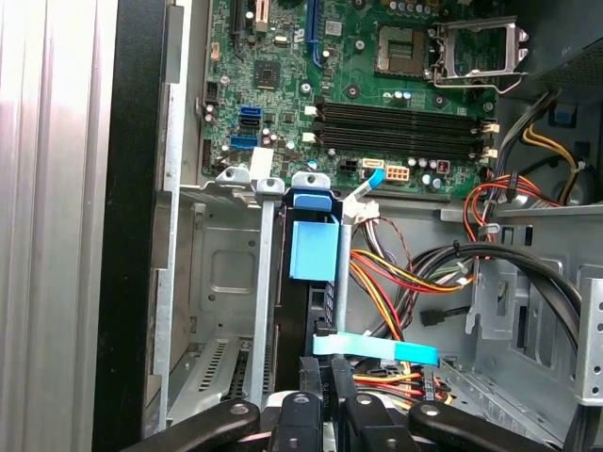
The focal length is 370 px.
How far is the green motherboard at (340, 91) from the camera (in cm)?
31.1
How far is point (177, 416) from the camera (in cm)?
17.9
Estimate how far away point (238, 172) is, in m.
0.163
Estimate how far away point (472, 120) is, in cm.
31.1
